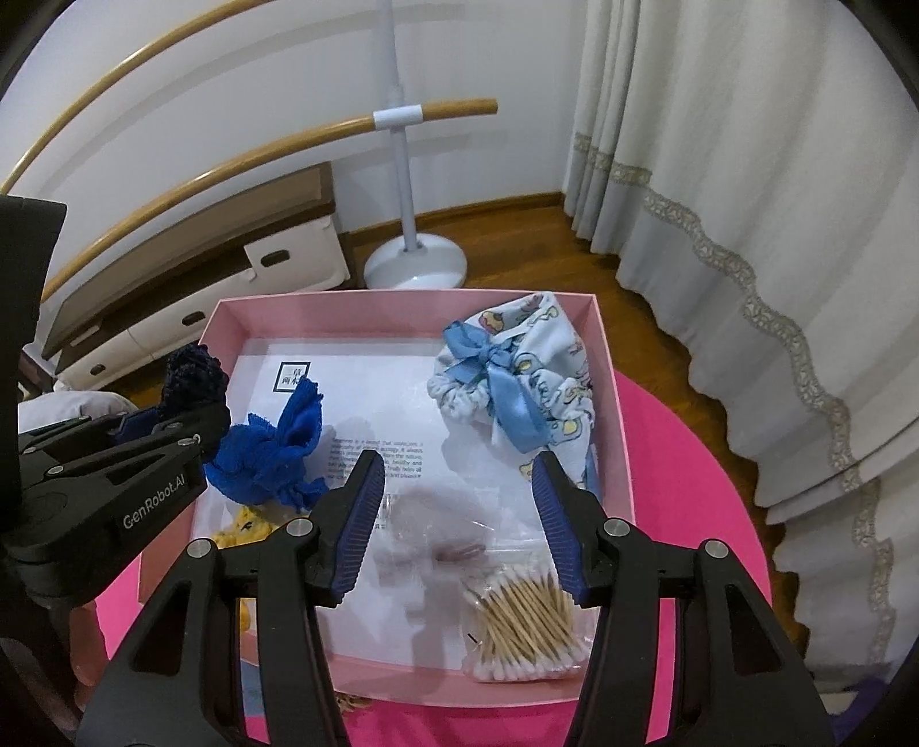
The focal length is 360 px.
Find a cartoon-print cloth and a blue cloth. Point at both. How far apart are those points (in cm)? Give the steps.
Cartoon-print cloth: pixel (547, 351), depth ~ 18.3 cm
Blue cloth: pixel (518, 413), depth ~ 17.4 cm
Gap across the image ~ 3.6 cm
Depth gap = 18.3 - 17.4 = 0.9 cm
Total distance = sqrt(gap across the image**2 + depth gap**2) = sqrt(3.6**2 + 0.9**2) = 3.7 cm
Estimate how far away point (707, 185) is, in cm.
70.5
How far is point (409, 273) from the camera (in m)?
1.34
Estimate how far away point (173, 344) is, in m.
1.14
